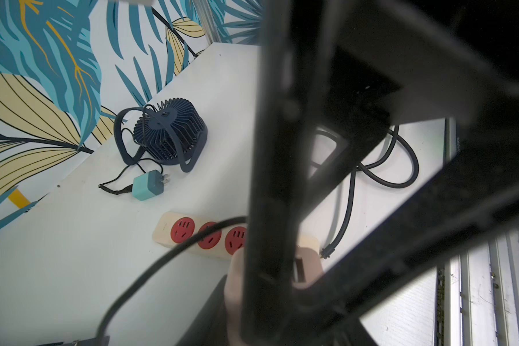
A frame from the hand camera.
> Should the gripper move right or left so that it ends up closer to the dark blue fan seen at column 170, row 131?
Left.
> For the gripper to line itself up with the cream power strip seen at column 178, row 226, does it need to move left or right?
Left.
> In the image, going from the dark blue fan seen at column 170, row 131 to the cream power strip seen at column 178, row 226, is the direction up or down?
Down.
